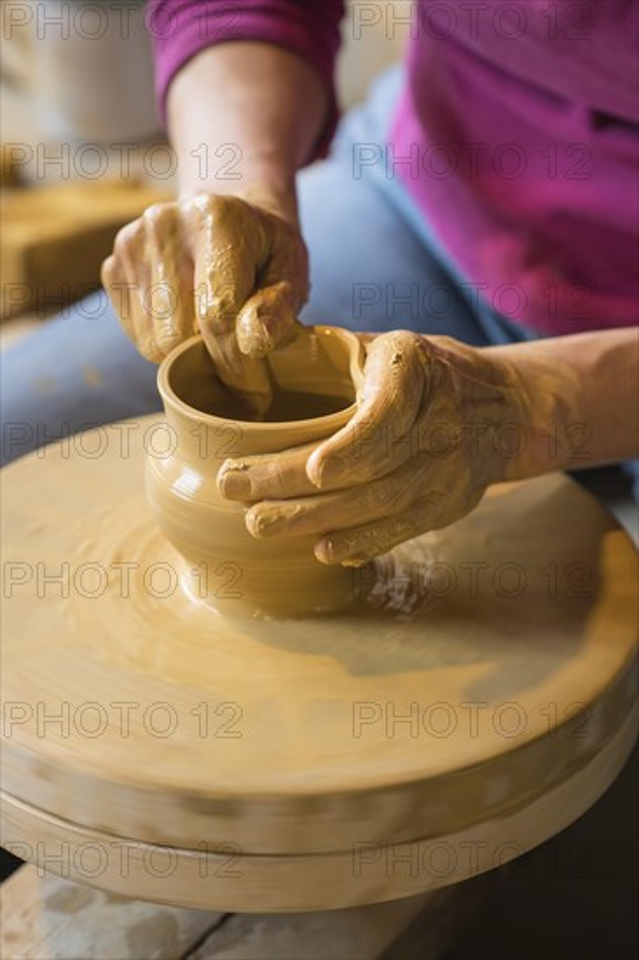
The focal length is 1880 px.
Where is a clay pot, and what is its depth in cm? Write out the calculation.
Position in the image: (234, 435)
Opposite edges: (231, 610), (276, 351)
Apparent span = sqrt((276 - 231)**2 + (610 - 351)**2) = 263 px
True span ~ 13.0 cm
Depth = focal length * true span / apparent span = 1880 * 13.0 / 263 = 92.9 cm
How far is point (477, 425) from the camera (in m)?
0.95
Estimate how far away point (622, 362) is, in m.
1.02
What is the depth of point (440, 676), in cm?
91.2
